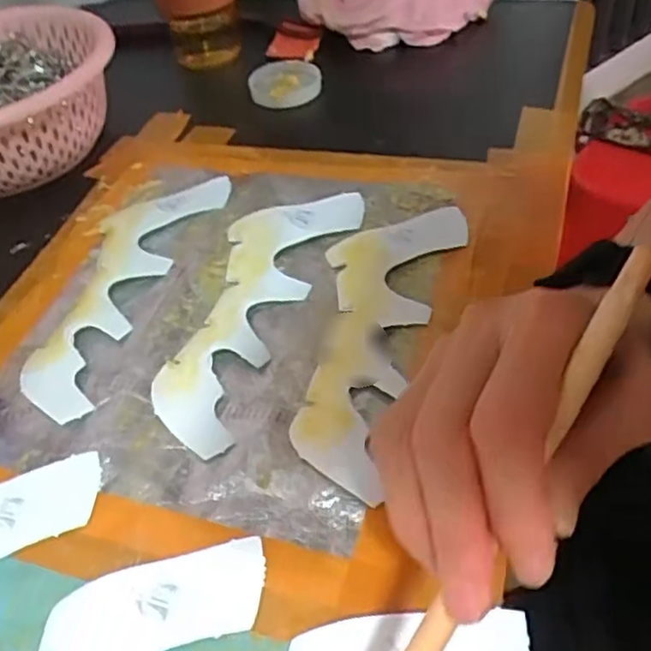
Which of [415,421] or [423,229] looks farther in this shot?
[423,229]

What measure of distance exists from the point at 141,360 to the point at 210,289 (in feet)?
0.21

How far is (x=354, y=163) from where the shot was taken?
19.49 inches

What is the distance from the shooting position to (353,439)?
0.34m

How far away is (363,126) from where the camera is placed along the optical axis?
1.977 ft

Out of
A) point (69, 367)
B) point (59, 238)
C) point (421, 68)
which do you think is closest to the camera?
point (69, 367)

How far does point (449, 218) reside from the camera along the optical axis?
0.45 metres

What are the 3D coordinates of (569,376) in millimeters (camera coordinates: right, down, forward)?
(72, 15, 197)

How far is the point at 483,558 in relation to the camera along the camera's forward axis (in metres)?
0.19

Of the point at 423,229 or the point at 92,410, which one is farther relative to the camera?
the point at 423,229

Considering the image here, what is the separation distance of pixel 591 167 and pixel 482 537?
64.5 centimetres

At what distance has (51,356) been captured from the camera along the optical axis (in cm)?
39.3

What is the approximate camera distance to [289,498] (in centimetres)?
32.4

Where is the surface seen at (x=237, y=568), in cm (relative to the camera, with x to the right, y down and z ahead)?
(-3.9, 10.9, 29.8)

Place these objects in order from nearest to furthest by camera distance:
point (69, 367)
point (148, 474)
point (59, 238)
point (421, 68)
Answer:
point (148, 474)
point (69, 367)
point (59, 238)
point (421, 68)

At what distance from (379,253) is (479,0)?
261mm

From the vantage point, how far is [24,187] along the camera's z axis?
52.0cm

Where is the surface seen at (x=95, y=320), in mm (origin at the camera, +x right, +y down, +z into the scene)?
(-142, -3, 411)

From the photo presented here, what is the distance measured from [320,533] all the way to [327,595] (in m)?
0.03

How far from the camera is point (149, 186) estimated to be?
50.7 centimetres

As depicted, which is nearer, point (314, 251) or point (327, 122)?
point (314, 251)

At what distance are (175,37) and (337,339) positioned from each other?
0.38 metres

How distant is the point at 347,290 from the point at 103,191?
230mm
